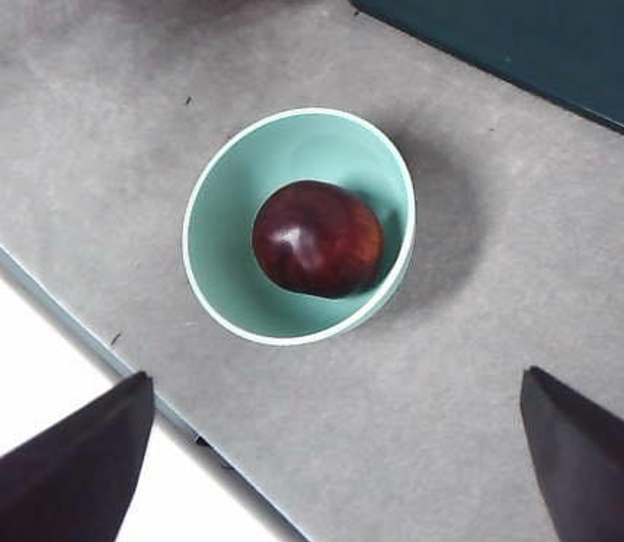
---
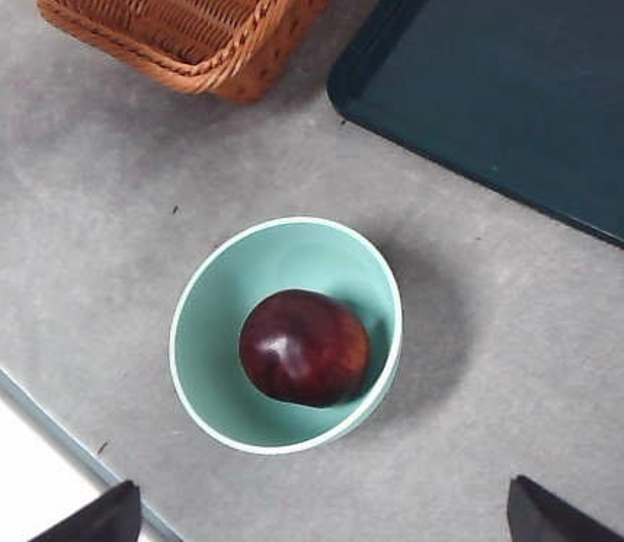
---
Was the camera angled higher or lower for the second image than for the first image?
higher

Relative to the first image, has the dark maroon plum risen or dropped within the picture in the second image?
dropped

